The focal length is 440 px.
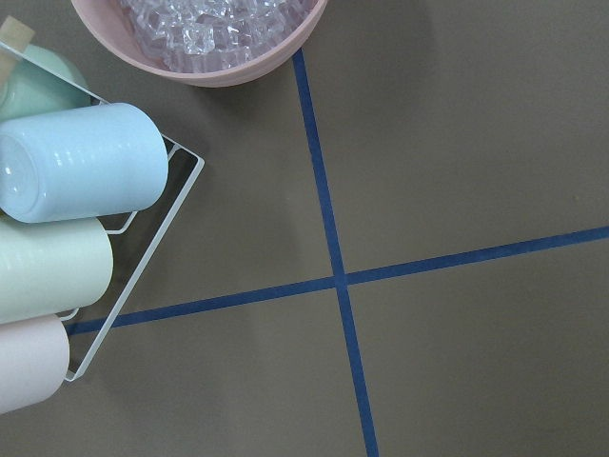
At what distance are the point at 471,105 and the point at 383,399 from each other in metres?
0.262

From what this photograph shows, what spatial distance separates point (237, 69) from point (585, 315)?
0.338 metres

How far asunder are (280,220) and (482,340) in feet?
0.655

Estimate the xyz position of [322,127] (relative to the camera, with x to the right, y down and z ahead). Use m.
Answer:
(0.015, -0.091, 0.387)

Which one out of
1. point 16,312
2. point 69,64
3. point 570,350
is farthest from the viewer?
point 570,350

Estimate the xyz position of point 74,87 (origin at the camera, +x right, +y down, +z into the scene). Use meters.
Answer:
(-0.151, -0.094, 0.290)

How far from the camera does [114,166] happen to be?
0.272m

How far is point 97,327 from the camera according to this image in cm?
39.8

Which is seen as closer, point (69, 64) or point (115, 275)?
point (69, 64)

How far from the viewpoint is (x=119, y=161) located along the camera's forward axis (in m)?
0.274

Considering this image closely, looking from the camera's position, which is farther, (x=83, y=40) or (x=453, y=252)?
(x=83, y=40)

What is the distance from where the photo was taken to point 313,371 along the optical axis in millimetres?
383

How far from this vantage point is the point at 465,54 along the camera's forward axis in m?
0.378

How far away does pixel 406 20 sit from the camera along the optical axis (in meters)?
0.383

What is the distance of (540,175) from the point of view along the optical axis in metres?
0.371

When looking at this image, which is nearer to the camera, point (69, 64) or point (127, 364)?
point (69, 64)

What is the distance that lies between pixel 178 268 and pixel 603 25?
16.51 inches

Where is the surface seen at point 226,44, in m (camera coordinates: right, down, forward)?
(-0.058, -0.139, 0.330)

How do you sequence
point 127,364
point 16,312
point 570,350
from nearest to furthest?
point 16,312, point 570,350, point 127,364

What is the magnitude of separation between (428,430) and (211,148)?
30.8 cm

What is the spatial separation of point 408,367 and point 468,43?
0.925 ft

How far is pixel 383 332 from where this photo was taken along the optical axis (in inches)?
14.93

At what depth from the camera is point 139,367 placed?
0.395 meters
